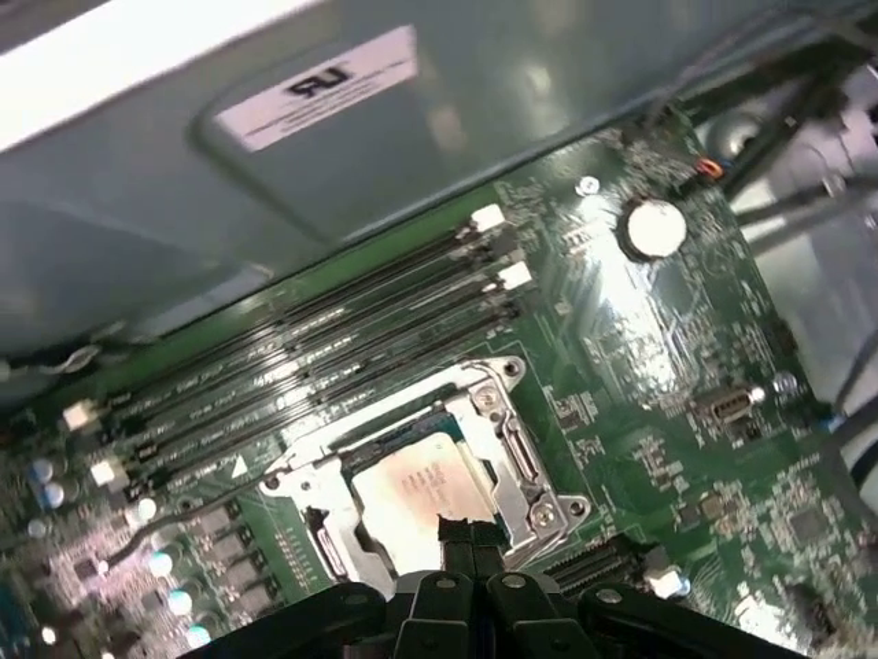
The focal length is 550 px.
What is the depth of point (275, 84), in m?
0.07
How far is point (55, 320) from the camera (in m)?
0.14
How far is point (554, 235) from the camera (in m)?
0.20
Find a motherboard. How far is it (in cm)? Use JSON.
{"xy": [556, 360], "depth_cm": 19.6}
